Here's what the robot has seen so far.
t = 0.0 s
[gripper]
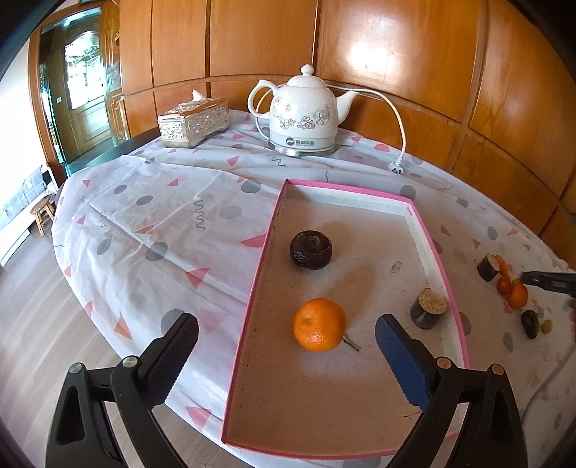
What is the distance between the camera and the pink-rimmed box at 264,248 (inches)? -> 8 inches
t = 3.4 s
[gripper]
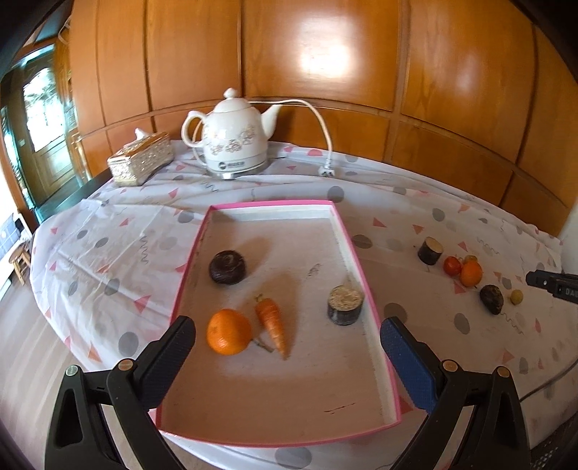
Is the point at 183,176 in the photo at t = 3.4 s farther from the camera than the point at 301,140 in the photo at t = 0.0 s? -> yes
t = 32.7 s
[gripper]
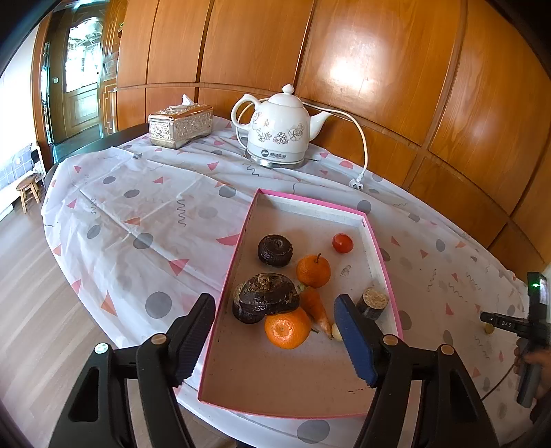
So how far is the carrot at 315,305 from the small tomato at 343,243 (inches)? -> 4 inches
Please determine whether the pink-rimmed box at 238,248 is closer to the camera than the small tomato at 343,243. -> yes
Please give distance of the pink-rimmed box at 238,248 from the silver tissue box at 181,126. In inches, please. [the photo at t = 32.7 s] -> 17 inches
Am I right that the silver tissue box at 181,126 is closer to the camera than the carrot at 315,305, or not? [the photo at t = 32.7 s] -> no
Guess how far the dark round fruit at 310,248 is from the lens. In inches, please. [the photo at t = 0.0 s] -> 8 inches
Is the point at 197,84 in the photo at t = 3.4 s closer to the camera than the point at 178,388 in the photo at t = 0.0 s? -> no
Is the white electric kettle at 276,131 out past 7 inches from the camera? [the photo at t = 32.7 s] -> yes
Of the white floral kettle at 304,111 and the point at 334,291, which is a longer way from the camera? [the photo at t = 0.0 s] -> the white floral kettle at 304,111
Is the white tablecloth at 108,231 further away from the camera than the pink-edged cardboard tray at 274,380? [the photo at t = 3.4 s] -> yes
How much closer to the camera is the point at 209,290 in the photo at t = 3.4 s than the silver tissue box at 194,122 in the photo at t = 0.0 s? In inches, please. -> 8 inches
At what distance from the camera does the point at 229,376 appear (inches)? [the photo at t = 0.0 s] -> 6 inches
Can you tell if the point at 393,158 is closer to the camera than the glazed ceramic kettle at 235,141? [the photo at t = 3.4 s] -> no
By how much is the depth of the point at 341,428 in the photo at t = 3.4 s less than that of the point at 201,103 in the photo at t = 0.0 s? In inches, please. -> 12 inches
